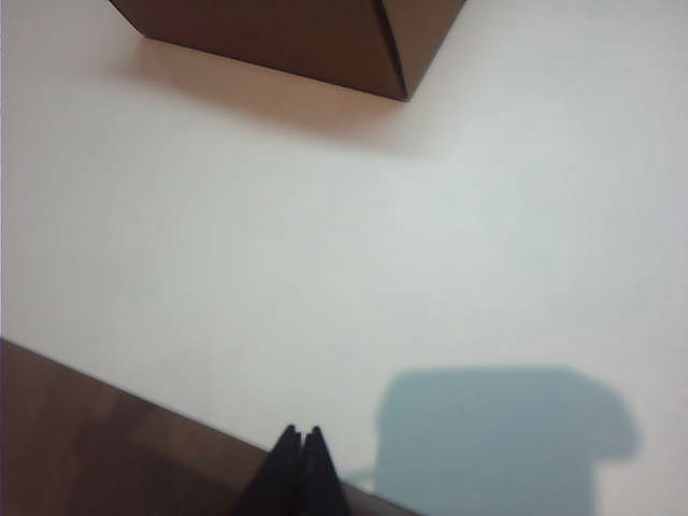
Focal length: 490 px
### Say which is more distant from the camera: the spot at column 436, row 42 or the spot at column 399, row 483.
The spot at column 436, row 42 is deeper.

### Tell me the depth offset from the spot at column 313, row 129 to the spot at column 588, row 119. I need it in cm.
Around -4.6cm, I think.

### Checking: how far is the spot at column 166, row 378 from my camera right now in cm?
Depth: 22.1cm.

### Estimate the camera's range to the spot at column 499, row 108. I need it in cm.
About 21.6cm from the camera.

